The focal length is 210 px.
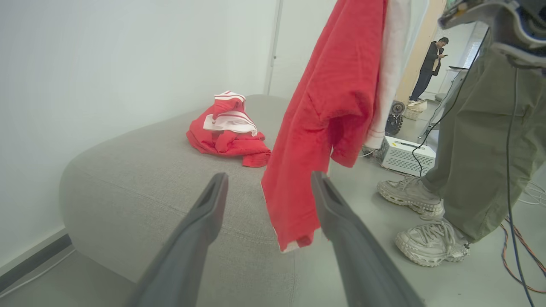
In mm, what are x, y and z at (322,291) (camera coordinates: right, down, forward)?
(145, 380, 613)

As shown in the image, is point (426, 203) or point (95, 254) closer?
point (95, 254)

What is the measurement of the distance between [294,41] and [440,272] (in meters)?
1.50

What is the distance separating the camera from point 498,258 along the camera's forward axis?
2.492ft

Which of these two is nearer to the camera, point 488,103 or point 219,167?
point 219,167

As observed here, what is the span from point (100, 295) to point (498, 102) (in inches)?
44.43

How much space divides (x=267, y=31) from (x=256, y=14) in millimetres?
201

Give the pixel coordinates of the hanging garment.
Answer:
[333, 106]

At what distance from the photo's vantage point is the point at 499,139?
0.52m

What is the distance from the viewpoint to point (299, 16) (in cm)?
135.0

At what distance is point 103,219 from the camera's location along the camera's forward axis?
0.35 m

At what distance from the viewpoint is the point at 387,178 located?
123.5cm

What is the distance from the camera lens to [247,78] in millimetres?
1326

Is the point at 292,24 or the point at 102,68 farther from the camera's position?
the point at 292,24

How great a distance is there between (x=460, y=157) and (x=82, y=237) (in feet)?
3.13

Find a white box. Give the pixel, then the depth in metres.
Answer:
(407, 155), 1.239 metres

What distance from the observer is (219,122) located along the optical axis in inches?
17.69

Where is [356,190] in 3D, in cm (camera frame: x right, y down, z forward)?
(43.1, 13.9, 107.8)

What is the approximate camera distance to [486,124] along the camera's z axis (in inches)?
21.03
